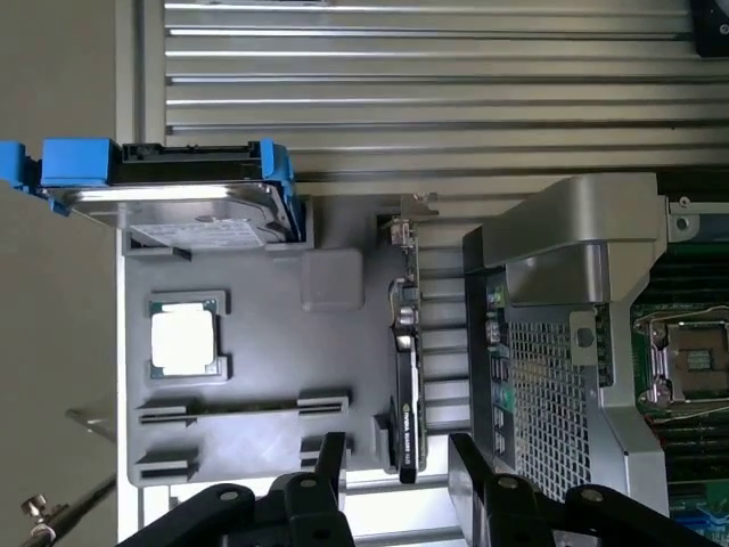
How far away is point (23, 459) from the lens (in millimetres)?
1149

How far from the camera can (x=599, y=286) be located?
192 mm

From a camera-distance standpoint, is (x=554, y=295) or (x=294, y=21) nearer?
(x=554, y=295)

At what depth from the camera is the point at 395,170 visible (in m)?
0.357

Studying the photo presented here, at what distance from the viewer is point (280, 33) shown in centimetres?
35.5

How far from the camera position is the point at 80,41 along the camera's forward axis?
1.161 metres

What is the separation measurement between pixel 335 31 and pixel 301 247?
0.189 metres

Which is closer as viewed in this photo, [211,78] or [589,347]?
[589,347]

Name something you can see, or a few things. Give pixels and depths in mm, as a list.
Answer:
- square silver processor chip (183, 340): 315 mm
- flat grey plastic parts tray (332, 343): 337 mm
- gpu (404, 377): 259 mm
- open grey metal computer case (547, 286): 238 mm

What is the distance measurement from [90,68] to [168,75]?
1.059 metres

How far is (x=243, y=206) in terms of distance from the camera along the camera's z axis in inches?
8.45

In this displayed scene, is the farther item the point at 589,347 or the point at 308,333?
the point at 308,333

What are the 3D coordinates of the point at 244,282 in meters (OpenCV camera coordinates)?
(-0.089, 0.003, 0.335)

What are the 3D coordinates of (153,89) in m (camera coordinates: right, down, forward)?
(-0.163, -0.147, 0.344)

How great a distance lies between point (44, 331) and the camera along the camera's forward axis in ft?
3.830

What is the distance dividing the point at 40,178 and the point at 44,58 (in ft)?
4.294

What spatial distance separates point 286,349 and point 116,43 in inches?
10.74

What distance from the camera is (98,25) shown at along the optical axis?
1.166 meters
